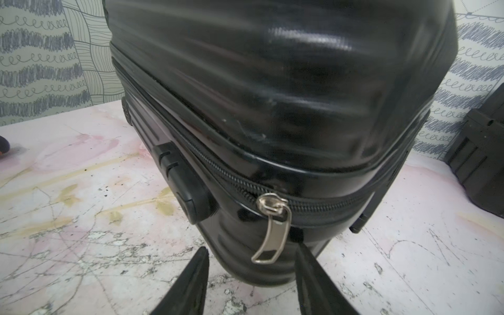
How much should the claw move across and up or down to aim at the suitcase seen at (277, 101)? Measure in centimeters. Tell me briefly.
Just 0.9 cm to the right and 7.5 cm up.

